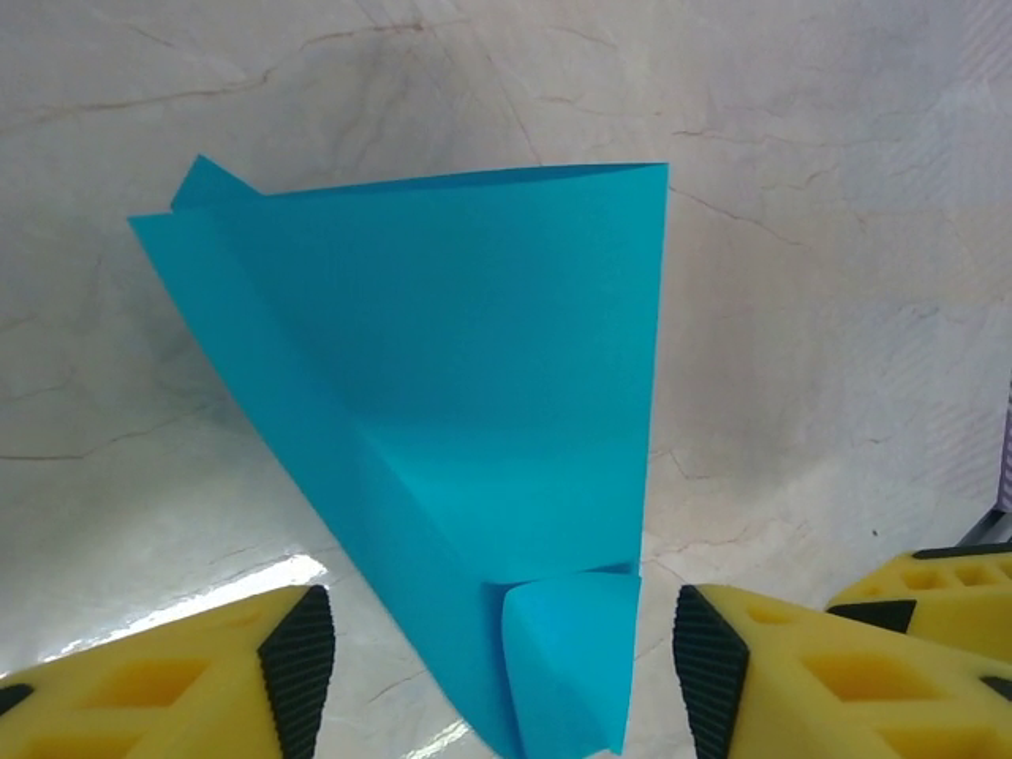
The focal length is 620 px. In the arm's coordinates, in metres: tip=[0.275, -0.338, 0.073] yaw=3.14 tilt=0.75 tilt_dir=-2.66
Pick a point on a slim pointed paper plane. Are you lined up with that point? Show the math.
Slim pointed paper plane: pixel (434, 293)
Where the gripper would land, going straight down: (350, 526)
Error right in the picture ≈ 0.006 m
Error up in the picture ≈ 0.048 m
Picture right, in the arm's axes = (cos(yaw), sin(yaw)) = (cos(3.14), sin(3.14)) = (-1.000, 0.002)
Picture up, in the arm's axes = (-sin(yaw), cos(yaw)) = (-0.002, -1.000)
Move = error right · picture right + error up · picture up = 0.006 · (-1.000, 0.002) + 0.048 · (-0.002, -1.000) = (-0.006, -0.048) m
Target = tip + move = (0.275, -0.338) + (-0.006, -0.048) = (0.269, -0.386) m
Distance to move = √((-0.006)² + (-0.048)²) = 0.048 m
Lined up (within 0.02 m)? 0.048 ≥ 0.02, so no
